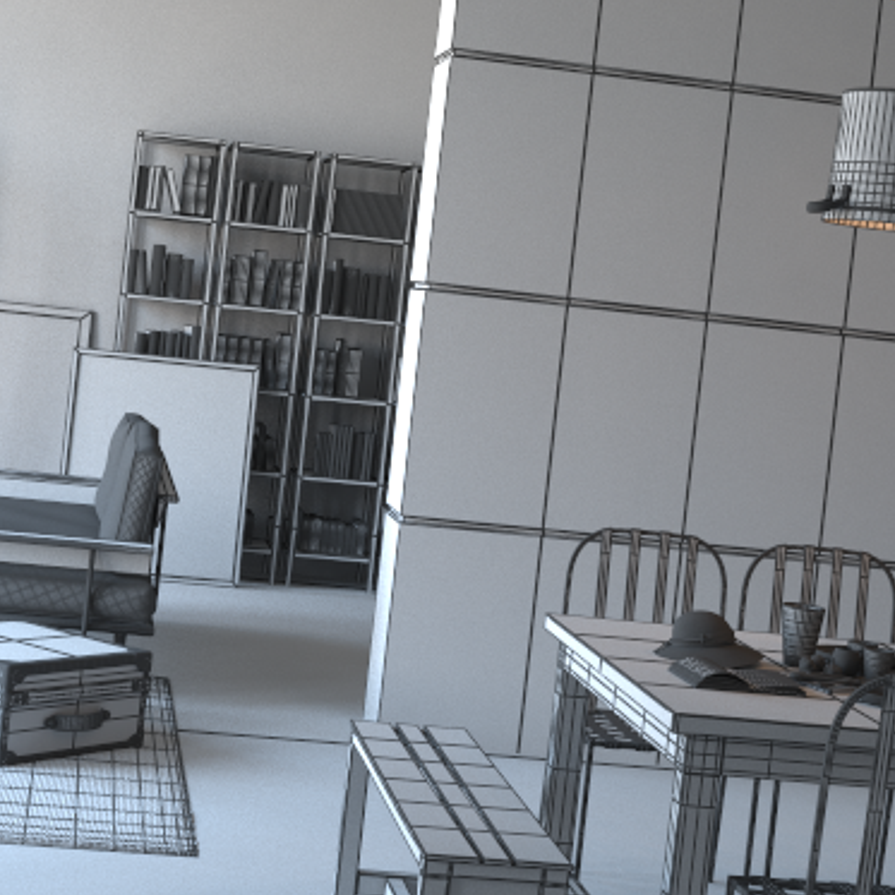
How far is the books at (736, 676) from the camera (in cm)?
466.2
